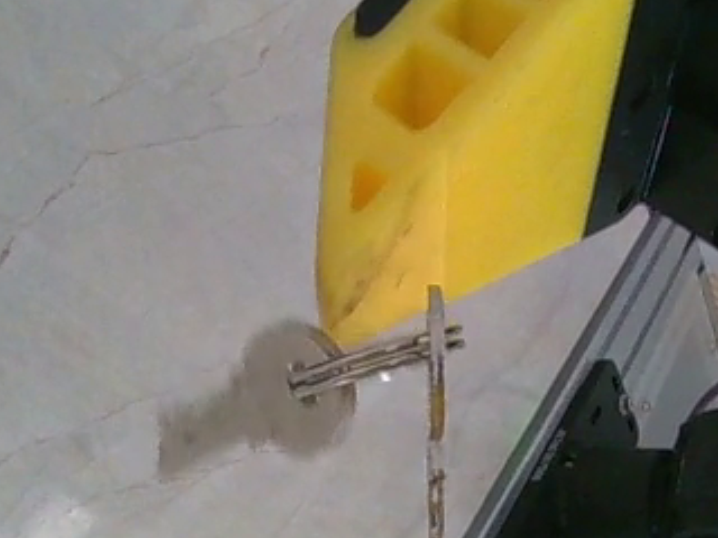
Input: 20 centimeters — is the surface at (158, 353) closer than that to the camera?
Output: no
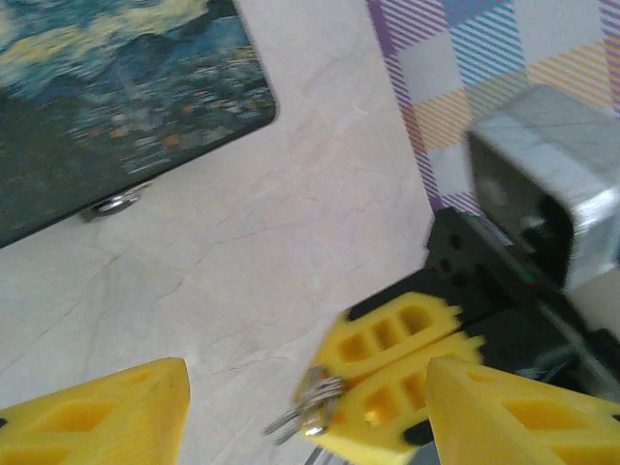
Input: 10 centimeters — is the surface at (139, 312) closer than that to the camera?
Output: no
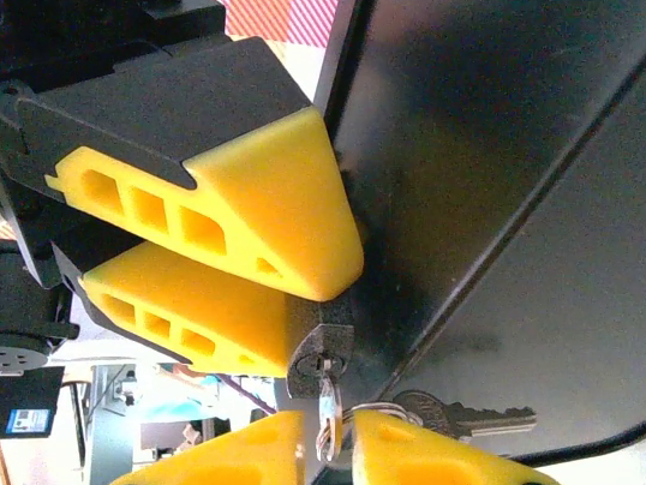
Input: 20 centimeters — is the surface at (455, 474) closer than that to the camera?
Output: yes
